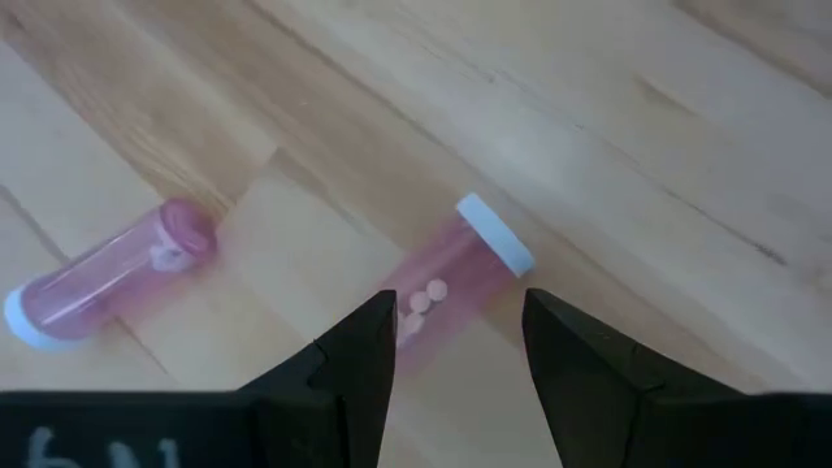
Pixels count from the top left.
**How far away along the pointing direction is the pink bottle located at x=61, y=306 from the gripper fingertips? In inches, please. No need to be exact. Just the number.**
1

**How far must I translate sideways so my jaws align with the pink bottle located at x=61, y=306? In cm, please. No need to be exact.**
left 13

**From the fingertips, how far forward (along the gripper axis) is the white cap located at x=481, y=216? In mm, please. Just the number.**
24

